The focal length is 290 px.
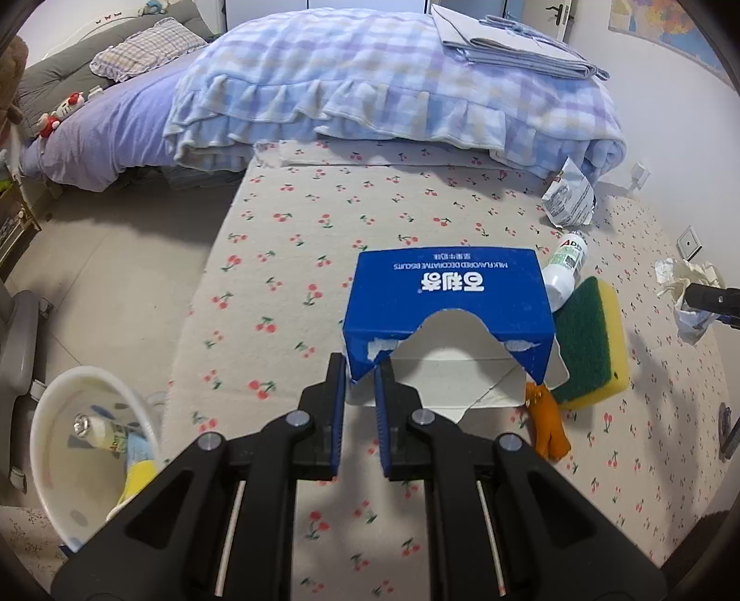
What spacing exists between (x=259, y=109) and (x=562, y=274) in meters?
0.390

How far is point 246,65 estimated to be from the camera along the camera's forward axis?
26.0cm

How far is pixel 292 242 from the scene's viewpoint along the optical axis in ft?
0.765

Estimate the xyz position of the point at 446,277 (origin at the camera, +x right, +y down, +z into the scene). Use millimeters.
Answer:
(34, -10, 122)

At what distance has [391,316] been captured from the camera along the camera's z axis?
0.115 metres

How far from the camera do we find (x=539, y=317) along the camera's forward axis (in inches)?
4.14

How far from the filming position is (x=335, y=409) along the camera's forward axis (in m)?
0.084

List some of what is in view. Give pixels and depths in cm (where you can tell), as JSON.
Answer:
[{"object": "white bin", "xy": [49, 417]}, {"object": "folded plaid blanket", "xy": [371, 82], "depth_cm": 25.7}, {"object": "blue cardboard box", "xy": [445, 296], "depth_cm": 11.7}]

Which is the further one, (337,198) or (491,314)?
(337,198)

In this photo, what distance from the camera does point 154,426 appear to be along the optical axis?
145mm

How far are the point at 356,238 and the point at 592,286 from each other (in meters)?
0.197

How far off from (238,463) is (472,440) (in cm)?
6.6

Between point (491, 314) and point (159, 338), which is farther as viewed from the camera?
point (159, 338)

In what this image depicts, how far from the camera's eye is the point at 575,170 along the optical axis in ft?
0.861

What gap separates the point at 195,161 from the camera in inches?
15.53

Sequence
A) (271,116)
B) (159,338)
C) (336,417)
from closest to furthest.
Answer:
(336,417), (271,116), (159,338)

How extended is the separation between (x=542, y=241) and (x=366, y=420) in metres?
0.257

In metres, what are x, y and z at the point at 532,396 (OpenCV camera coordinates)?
(0.106, 0.063, 0.158)
